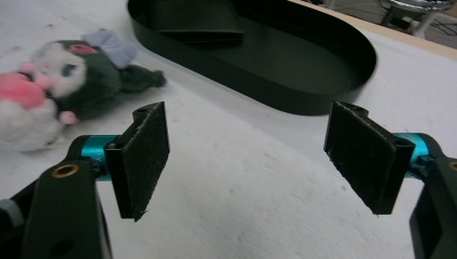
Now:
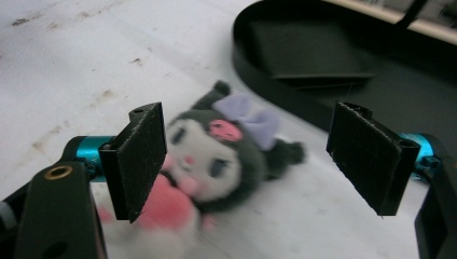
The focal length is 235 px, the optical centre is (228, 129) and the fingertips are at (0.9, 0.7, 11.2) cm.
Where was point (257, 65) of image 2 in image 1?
[150, 26]
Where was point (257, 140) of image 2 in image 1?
[112, 60]
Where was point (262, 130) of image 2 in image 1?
[117, 53]
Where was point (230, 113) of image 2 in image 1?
[93, 42]
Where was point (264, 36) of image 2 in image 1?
[162, 5]
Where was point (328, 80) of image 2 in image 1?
[208, 35]
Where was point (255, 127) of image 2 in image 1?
[112, 51]
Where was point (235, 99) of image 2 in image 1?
[102, 34]
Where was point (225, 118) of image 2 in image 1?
[88, 44]
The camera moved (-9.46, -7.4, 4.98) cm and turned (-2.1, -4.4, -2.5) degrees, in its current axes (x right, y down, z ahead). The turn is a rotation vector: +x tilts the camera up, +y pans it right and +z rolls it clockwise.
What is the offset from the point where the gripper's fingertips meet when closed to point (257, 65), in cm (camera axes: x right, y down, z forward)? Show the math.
Match in image 1: (150, 26)
Lens distortion: small
Corrected for the turn = (150, 26) rotated by (2.1, 4.4, 2.5) degrees = (173, 15)
Shift in x = 173 - 257 = -84 px
Pixels from centre = 173 - 228 = -55 px
Depth = (focal length * move right - pixels from centre * move ahead) / shift = (235 * (-9.46) - (-55) * 4.98) / (-84) = (-2223.1 - (-273.9)) / (-84) = -1949.2 / (-84) = 23.2 cm
Right of the camera = (x - centre x) * depth / focal length = (257 - 228) * 23.2 / 235 = 2.9 cm
Down from the camera = (y - centre y) * depth / focal length = (65 - 129) * 23.2 / 235 = -6.3 cm
Offset = (right, down, depth) - fingertips = (2.9, -6.3, 23.2) - (0.9, 0.7, 11.2) = (2.0, -7.0, 12.0) cm
Between the fingers? no
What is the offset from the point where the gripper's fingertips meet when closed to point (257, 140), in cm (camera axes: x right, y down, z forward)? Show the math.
Match in image 1: (112, 60)
Lens distortion: small
Corrected for the turn = (112, 60) rotated by (2.1, 4.4, 2.5) degrees = (136, 49)
Shift in x = 136 - 257 = -121 px
Pixels from centre = 136 - 228 = -92 px
Depth = (focal length * move right - pixels from centre * move ahead) / shift = (235 * (-9.46) - (-92) * 4.98) / (-121) = (-2223.1 - (-458.16)) / (-121) = -1764.94 / (-121) = 14.6 cm
Right of the camera = (x - centre x) * depth / focal length = (257 - 228) * 14.6 / 235 = 1.8 cm
Down from the camera = (y - centre y) * depth / focal length = (140 - 129) * 14.6 / 235 = 0.7 cm
Offset = (right, down, depth) - fingertips = (1.8, 0.7, 14.6) - (0.9, 0.7, 11.2) = (0.9, 0.0, 3.4) cm
Between the fingers? no
